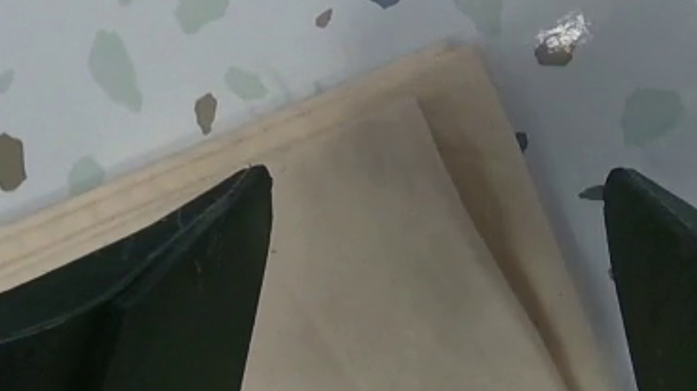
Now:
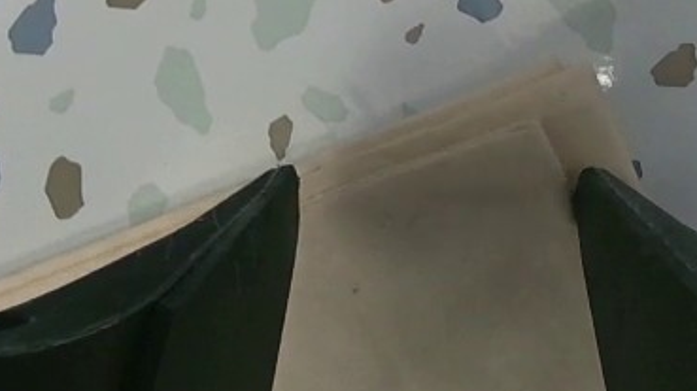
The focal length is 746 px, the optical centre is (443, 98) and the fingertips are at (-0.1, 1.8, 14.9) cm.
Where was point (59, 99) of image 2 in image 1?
out of view
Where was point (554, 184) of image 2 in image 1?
[446, 153]
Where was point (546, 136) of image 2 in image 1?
[442, 111]
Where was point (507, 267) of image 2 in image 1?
[408, 230]
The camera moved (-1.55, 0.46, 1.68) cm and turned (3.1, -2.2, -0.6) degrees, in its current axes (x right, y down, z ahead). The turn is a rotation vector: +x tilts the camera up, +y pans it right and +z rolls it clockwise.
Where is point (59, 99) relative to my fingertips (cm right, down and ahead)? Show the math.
In image 1: out of view, so can't triangulate
Depth ≈ 19.0 cm
Right of the camera = (x - centre x) × depth / focal length = (59 - 443) × 19.0 / 746 = -9.8 cm
Down from the camera = (y - centre y) × depth / focal length = (99 - 98) × 19.0 / 746 = 0.0 cm
From the fingertips = (right, down, depth) - fingertips = (-9.8, 0.0, 19.0) - (-0.1, 1.8, 14.9) = (-9.7, -1.8, 4.1) cm
Between the fingers? no
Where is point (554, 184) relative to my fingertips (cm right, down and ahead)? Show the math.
In image 1: (446, 153)
Lens distortion: small
Corrected for the turn = (446, 153) rotated by (-3.1, 2.2, 0.6) degrees = (474, 194)
Disparity in x = 474 - 554 = -80 px
Pixels from centre = 474 - 443 = 31 px
Depth = (focal length × move right - pixels from centre × move ahead) / disparity = (746 × (-1.55) - 31 × 1.68) / (-80) = (-1156.3 - 52.08) / (-80) = -1208.38 / (-80) = 15.1 cm
Right of the camera = (x - centre x) × depth / focal length = (554 - 443) × 15.1 / 746 = 2.2 cm
Down from the camera = (y - centre y) × depth / focal length = (184 - 98) × 15.1 / 746 = 1.7 cm
From the fingertips = (right, down, depth) - fingertips = (2.2, 1.7, 15.1) - (-0.1, 1.8, 14.9) = (2.3, -0.1, 0.2) cm
Between the fingers? maybe
